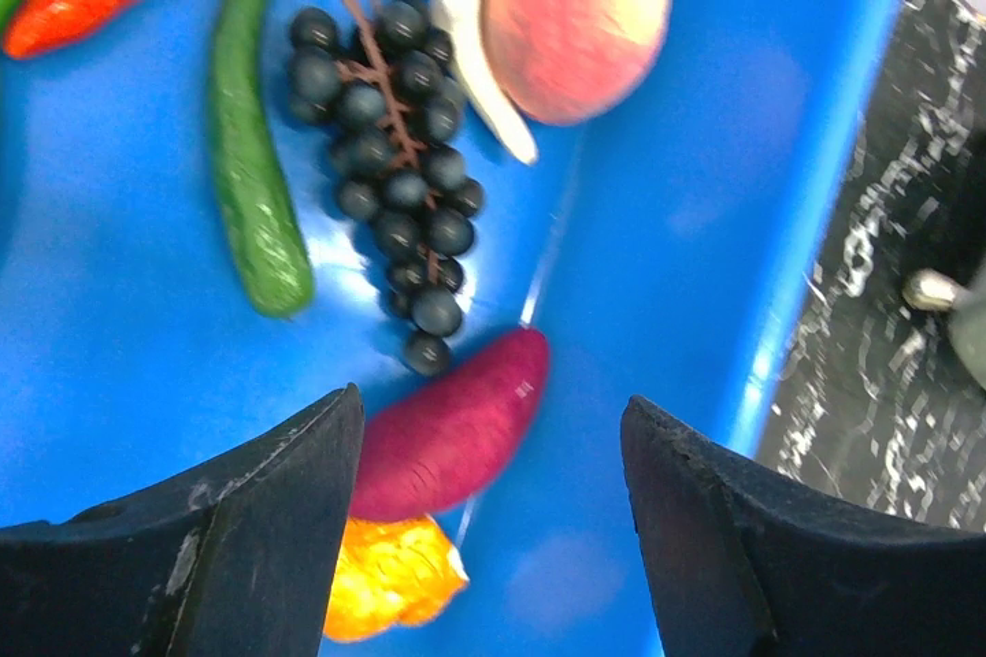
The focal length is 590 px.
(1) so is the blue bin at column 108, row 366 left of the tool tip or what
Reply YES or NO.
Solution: YES.
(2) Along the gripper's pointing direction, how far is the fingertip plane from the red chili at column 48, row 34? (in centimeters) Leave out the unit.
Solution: 11.8
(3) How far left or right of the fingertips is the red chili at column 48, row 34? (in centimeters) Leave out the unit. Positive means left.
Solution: +14.7
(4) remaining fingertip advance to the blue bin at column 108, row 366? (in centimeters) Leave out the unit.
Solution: 5.3
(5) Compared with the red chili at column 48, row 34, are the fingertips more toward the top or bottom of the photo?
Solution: Bottom.
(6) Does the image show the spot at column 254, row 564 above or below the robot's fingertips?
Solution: Below.
